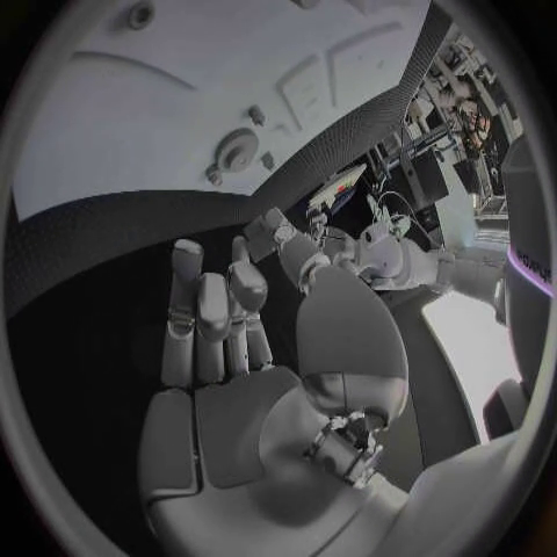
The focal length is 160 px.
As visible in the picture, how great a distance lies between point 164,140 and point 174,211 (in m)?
0.130

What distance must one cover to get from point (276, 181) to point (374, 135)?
0.370 m

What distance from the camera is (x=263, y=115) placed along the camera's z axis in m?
0.137

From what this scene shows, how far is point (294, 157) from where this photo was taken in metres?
0.306

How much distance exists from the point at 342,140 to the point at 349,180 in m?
1.293

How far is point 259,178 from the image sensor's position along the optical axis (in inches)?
11.87

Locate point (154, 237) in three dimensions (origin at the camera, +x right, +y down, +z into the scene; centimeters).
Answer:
(-21.7, -6.0, 23.2)

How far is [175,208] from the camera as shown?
0.697 feet

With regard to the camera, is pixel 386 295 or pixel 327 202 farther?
pixel 386 295

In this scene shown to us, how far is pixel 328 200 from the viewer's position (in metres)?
1.621

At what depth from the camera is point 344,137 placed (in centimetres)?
31.6

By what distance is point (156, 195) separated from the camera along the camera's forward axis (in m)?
0.158

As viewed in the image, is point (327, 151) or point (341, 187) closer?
point (327, 151)

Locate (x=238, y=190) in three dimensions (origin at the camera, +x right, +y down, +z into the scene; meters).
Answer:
(-0.074, -0.144, 0.299)

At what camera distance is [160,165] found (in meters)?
0.124

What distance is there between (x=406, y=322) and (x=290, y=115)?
2481 mm

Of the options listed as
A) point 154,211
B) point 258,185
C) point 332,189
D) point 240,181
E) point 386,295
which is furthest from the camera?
point 386,295

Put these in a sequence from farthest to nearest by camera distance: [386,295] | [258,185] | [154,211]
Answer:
1. [386,295]
2. [258,185]
3. [154,211]

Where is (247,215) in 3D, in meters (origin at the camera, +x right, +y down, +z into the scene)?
(-0.085, -0.162, 0.485)

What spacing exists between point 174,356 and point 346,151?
58.1 cm

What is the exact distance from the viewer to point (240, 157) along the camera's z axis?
0.173 m

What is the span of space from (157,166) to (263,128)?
138mm
